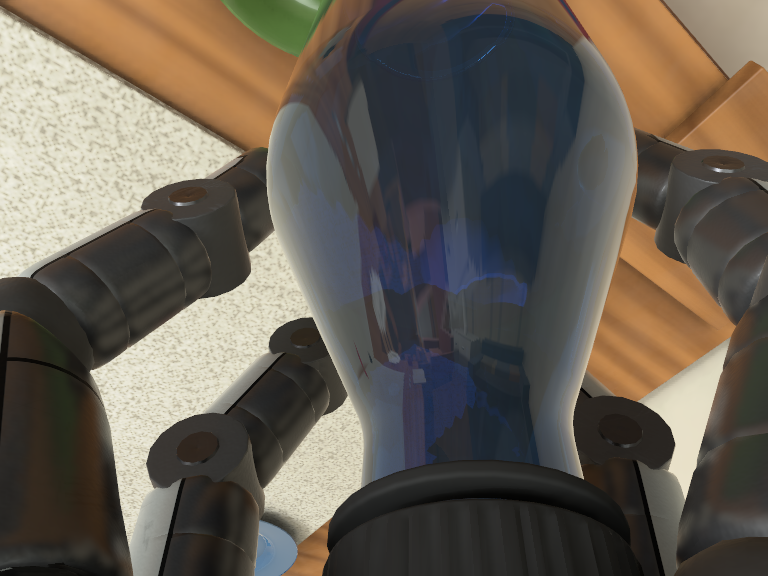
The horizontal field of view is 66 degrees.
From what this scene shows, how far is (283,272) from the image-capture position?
0.526 meters

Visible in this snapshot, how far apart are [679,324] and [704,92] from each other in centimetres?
27.6

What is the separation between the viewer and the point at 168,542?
87 mm

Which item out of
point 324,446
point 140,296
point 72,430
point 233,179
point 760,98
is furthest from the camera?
point 324,446

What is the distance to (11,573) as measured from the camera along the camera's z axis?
4.6 cm

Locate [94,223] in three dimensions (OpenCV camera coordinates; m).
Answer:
(-0.232, -0.052, 0.472)

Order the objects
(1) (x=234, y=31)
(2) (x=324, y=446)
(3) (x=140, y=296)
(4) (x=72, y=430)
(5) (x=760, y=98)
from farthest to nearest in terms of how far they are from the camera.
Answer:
(2) (x=324, y=446) > (5) (x=760, y=98) > (1) (x=234, y=31) > (3) (x=140, y=296) > (4) (x=72, y=430)

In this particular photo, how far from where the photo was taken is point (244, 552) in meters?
0.091

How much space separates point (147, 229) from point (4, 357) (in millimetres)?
33

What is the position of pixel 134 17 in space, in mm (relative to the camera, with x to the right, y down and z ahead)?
(-166, -180, 391)

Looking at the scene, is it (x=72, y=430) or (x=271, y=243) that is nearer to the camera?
(x=72, y=430)

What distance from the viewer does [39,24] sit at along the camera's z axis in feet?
1.269

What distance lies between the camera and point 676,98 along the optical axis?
477 mm

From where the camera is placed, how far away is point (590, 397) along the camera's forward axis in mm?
107

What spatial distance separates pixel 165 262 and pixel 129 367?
1.768 ft

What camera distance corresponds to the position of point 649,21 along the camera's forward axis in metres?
0.434

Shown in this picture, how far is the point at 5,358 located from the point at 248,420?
1.92 inches

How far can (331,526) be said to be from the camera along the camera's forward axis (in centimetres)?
5.7

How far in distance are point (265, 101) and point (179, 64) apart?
63mm

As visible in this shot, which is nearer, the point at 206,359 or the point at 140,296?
the point at 140,296

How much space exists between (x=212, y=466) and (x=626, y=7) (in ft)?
1.479

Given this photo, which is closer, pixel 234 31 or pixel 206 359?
pixel 234 31

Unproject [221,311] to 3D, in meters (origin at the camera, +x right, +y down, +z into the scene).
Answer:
(-0.151, 0.022, 0.547)
